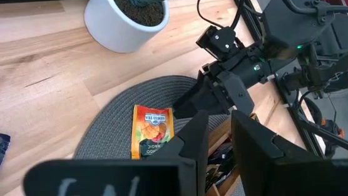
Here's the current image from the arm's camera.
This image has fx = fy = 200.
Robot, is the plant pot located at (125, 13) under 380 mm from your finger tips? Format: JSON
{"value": true}
